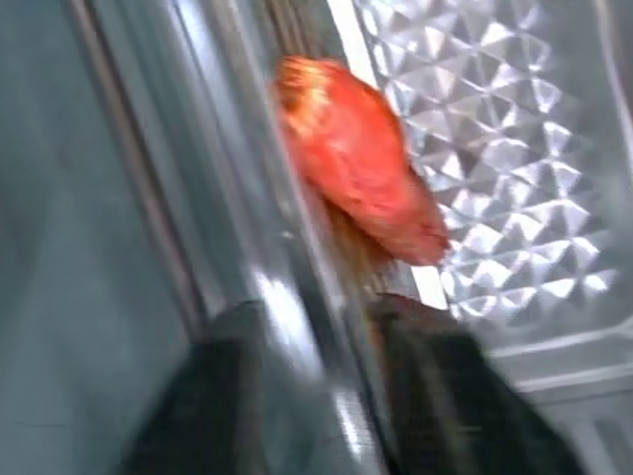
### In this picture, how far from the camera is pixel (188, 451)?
0.066 meters

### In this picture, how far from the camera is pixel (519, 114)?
0.260 meters

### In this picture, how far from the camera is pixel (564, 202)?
0.272 meters

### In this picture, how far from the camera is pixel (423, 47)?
0.259 meters

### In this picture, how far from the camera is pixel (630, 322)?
0.258 meters

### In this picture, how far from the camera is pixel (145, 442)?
0.068 meters

